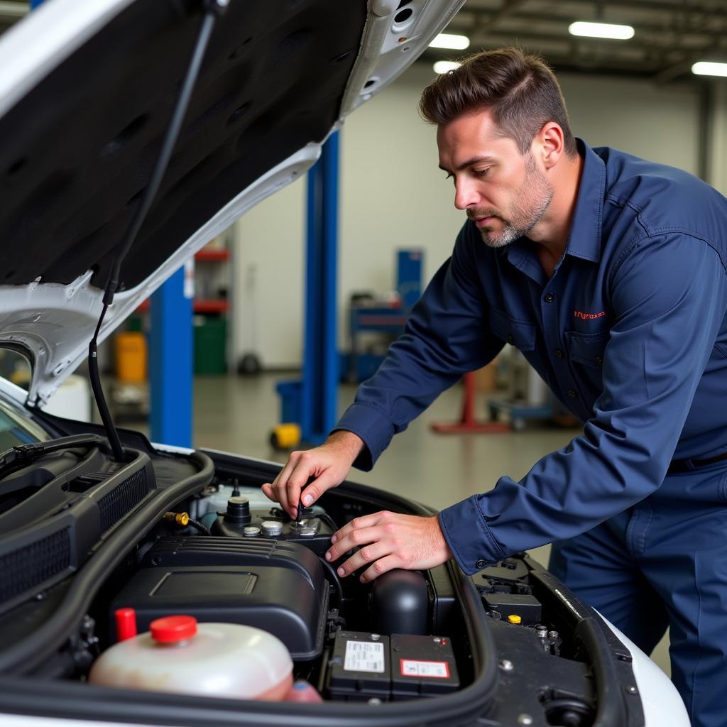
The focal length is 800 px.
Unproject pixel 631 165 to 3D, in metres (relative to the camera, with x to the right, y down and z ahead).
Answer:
(0.50, -0.37, 1.50)

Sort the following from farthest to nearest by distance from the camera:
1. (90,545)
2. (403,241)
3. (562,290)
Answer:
(403,241) → (562,290) → (90,545)

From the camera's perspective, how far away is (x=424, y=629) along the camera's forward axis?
116cm

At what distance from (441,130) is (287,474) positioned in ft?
2.18

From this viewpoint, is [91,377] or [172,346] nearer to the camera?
[91,377]

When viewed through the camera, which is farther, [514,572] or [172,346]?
[172,346]

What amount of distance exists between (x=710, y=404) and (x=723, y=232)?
0.32 metres

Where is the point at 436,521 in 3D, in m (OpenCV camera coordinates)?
(0.11, 0.24, 1.23)

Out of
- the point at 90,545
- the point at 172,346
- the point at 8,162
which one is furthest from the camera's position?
the point at 172,346

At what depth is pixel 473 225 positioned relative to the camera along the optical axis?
5.47ft

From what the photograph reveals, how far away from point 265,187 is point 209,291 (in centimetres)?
832

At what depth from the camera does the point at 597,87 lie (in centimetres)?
1005

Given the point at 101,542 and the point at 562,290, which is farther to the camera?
the point at 562,290

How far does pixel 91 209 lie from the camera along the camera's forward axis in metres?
1.16

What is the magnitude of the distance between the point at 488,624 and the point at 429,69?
9.43 metres

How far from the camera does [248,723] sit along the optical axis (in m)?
0.71

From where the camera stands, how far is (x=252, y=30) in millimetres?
1021

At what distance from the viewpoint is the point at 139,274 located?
1540 millimetres

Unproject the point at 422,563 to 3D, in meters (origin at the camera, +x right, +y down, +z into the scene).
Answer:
(0.09, 0.30, 1.19)

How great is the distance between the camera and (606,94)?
1009 centimetres

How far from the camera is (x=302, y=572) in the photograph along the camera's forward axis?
1116mm

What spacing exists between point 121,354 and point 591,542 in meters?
7.56

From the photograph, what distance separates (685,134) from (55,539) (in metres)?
10.9
